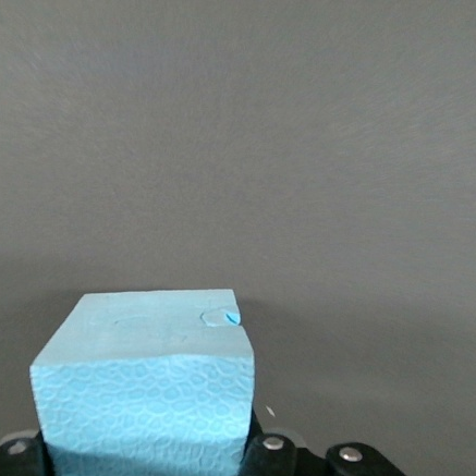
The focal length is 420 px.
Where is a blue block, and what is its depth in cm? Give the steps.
Position in the image: (144, 378)
Edges: (36, 406), (251, 406)
Size in the image = 251 − 36 = 215 px
Real size ≈ 5.9 cm
Distance = focal length × real size ÷ size in the image = 420 × 5.9 ÷ 215 = 11.5 cm
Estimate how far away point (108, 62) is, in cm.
18.5
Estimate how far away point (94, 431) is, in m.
0.118
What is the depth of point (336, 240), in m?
0.194
